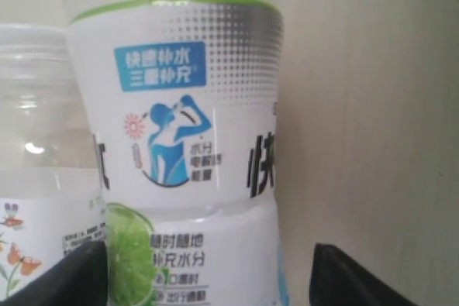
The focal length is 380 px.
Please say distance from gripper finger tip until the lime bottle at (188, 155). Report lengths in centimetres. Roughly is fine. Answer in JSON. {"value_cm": 4}
